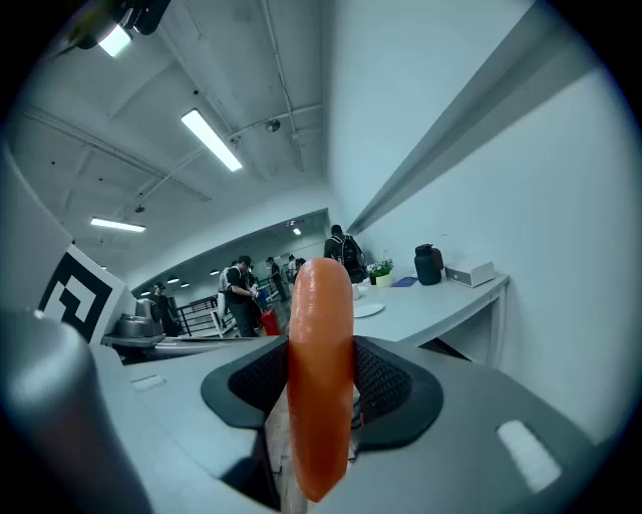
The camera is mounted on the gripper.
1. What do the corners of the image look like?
Dark, with black vignetting
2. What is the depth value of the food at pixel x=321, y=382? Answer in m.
about 0.08 m
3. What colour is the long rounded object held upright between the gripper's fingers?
Orange
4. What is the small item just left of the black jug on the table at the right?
A potted green plant
